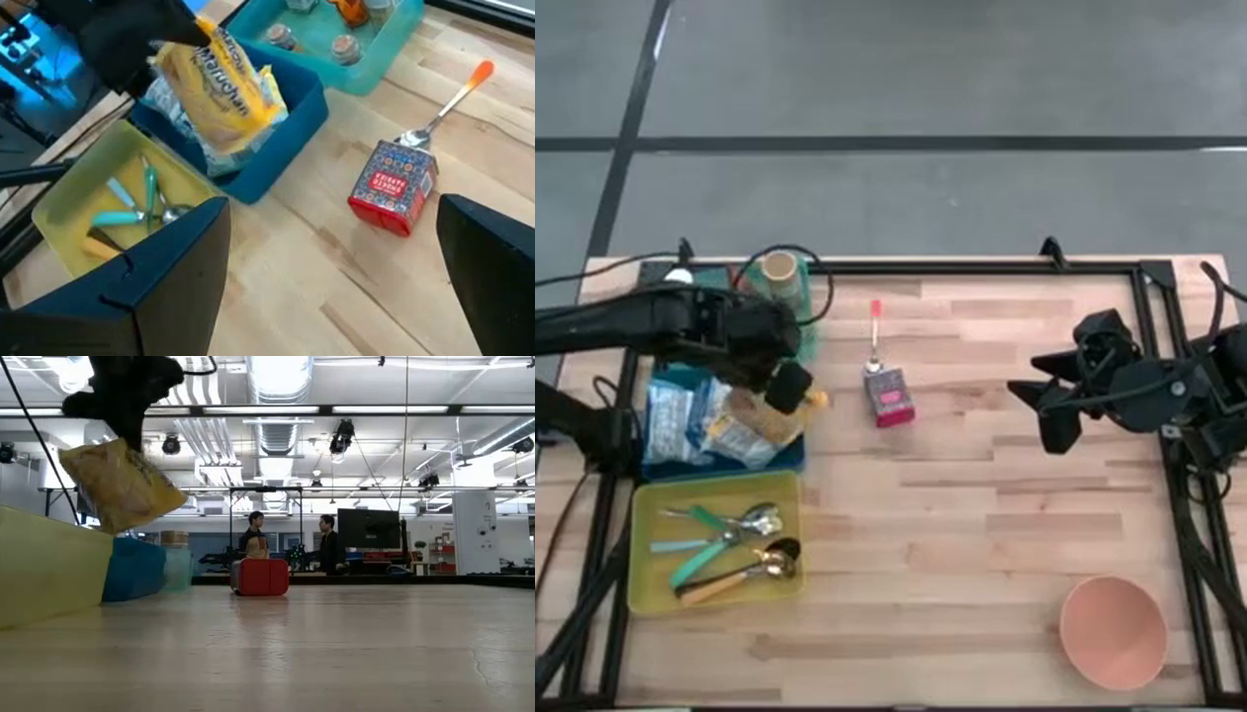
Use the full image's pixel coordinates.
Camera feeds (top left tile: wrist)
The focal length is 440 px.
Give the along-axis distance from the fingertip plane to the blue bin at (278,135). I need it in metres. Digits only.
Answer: 0.396
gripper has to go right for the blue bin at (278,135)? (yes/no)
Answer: No.
